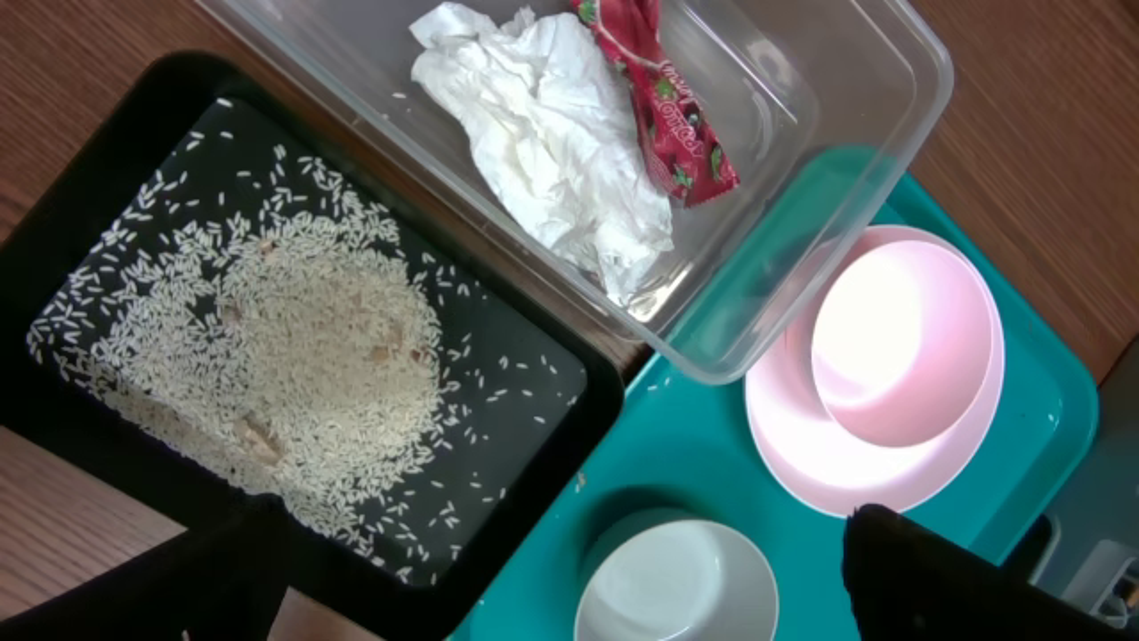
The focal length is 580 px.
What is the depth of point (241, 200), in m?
0.29
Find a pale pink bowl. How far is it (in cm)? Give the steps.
Location: (903, 326)
Edge pixels: (869, 440), (935, 244)
Apparent size = √((935 − 869)² + (440 − 244)²) = 207 px
True size ≈ 12.4 cm
Distance = focal length × true size ÷ apparent size = 580 × 12.4 ÷ 207 = 34.7 cm
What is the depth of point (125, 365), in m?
0.29
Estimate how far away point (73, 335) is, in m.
0.29
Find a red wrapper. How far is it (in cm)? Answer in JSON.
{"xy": [686, 159], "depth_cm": 28.8}
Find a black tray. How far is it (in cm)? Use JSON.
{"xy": [48, 410], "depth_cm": 28.4}
